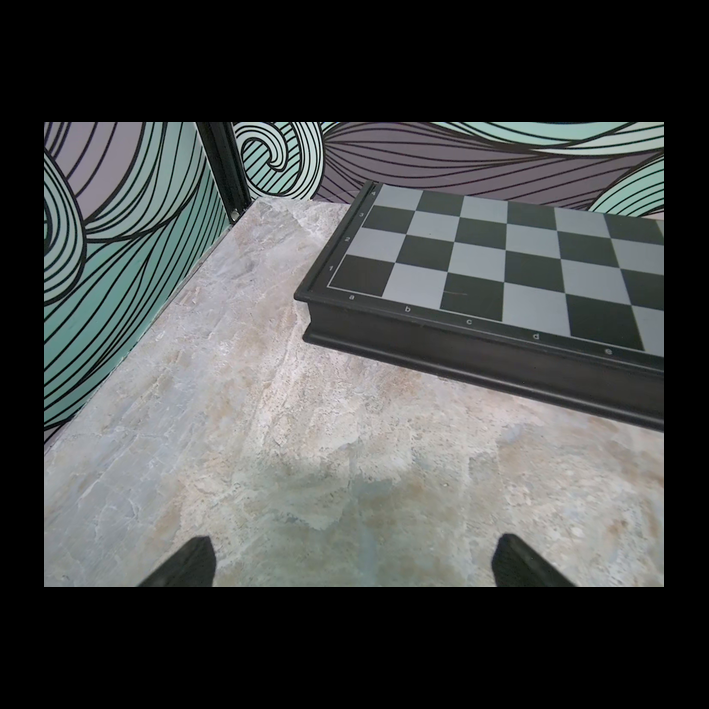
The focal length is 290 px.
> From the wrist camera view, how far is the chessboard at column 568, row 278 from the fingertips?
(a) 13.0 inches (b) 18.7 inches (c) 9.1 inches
(c)
